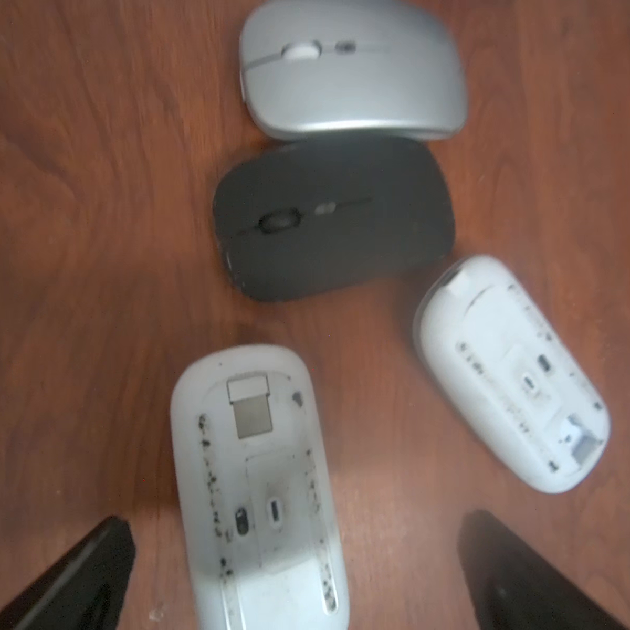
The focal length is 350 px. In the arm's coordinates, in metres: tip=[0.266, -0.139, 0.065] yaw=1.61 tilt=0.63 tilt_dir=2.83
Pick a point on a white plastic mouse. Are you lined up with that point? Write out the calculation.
White plastic mouse: pixel (268, 574)
Where the gripper would land, going straight down: (283, 491)
Offset right in the image ≈ -0.005 m
Offset up in the image ≈ -0.024 m
Image right, in the arm's axes = (cos(yaw), sin(yaw)) = (cos(1.61), sin(1.61)) = (-0.039, 0.999)
Image up, in the arm's axes = (-sin(yaw), cos(yaw)) = (-0.999, -0.039)
Move = offset right × image right + offset up × image up = -0.005 × (-0.039, 0.999) + (-0.024) × (-0.999, -0.039) = (0.024, -0.004) m
New position = tip + move = (0.266, -0.139) + (0.024, -0.004) = (0.290, -0.143) m
Distance to move = √(0.024² + (-0.004)²) = 0.024 m
Lined up (within 0.02 m)? 0.024 ≥ 0.02, so no
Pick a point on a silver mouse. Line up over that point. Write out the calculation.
Silver mouse: pixel (352, 64)
Where the gripper would land, going straight down: (283, 491)
Offset right in the image ≈ 0.028 m
Offset up in the image ≈ 0.155 m
Image right, in the arm's axes = (cos(yaw), sin(yaw)) = (cos(1.61), sin(1.61)) = (-0.039, 0.999)
Image up, in the arm's axes = (-sin(yaw), cos(yaw)) = (-0.999, -0.039)
Move = offset right × image right + offset up × image up = 0.028 × (-0.039, 0.999) + 0.155 × (-0.999, -0.039) = (-0.156, 0.022) m
New position = tip + move = (0.266, -0.139) + (-0.156, 0.022) = (0.110, -0.117) m
Distance to move = √((-0.156)² + 0.022²) = 0.158 m
Lined up before moving (within 0.02 m)? 0.158 ≥ 0.02, so no
